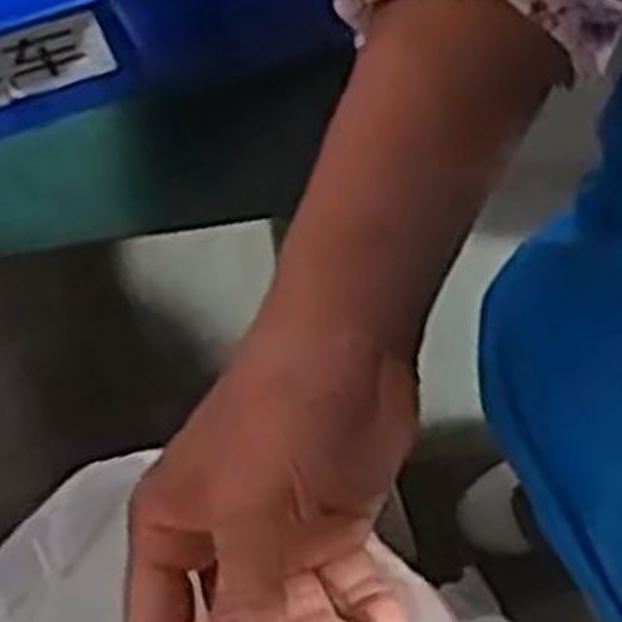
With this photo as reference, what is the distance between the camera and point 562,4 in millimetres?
369

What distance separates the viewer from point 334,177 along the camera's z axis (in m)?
0.372

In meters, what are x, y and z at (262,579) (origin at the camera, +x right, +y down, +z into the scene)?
(-0.013, 0.075, 0.355)

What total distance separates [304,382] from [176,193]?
0.258 meters

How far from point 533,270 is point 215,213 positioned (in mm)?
170

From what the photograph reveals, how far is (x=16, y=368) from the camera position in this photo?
1.429 meters

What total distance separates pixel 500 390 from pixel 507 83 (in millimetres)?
159

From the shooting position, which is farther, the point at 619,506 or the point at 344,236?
the point at 619,506

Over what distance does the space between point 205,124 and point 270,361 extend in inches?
11.24

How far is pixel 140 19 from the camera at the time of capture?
557mm

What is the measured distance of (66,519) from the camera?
0.541 m

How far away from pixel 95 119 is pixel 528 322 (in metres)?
0.240

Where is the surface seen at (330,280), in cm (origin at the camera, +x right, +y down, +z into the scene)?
(0.6, -0.9, 37.1)

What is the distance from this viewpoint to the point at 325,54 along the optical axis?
631 millimetres

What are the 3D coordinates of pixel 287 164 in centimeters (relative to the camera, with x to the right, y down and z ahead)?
(-1.0, -7.0, 61.0)

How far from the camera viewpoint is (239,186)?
0.608m

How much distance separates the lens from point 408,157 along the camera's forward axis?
0.380 meters

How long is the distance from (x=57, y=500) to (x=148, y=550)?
6.57 inches

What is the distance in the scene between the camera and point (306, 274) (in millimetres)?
369
